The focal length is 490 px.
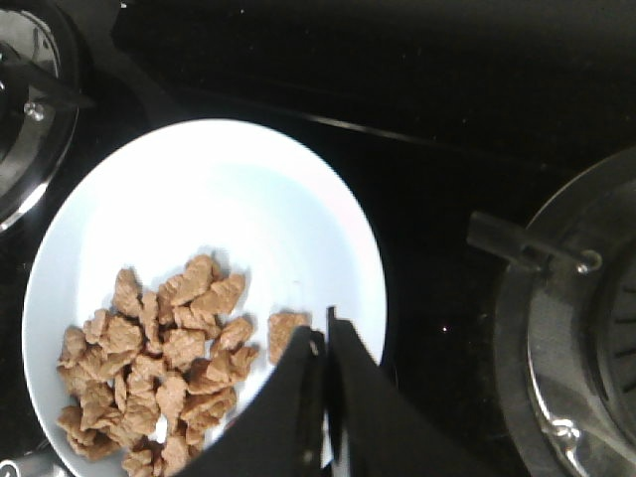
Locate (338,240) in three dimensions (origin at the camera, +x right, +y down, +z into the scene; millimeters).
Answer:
(11, 7, 229)

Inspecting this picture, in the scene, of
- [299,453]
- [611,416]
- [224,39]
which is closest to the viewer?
[299,453]

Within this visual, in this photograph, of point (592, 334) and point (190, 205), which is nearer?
point (592, 334)

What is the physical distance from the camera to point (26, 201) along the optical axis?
28.8 cm

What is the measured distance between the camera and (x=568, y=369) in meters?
0.193

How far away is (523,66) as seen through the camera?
0.770 feet

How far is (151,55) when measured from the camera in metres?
0.291

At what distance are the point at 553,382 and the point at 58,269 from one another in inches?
9.39

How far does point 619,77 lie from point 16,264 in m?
0.330

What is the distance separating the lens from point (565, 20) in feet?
0.773

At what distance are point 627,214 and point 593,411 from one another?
7.8 cm

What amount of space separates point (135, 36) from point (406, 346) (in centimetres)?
23.8

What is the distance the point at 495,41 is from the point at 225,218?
0.524ft

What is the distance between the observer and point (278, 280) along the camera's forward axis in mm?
237

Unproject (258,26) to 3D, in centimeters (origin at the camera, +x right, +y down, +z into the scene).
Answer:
(-3.1, -11.2, 27.5)

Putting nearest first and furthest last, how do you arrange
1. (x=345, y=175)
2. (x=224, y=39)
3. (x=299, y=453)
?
(x=299, y=453) < (x=345, y=175) < (x=224, y=39)

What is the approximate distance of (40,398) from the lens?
0.781 feet

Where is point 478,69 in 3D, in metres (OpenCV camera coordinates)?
(0.080, -0.077, 0.239)

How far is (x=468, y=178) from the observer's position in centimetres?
22.7

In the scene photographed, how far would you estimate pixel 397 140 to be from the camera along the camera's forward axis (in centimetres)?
24.0

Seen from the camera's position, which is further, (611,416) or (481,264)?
(481,264)

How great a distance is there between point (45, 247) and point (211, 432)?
0.418ft
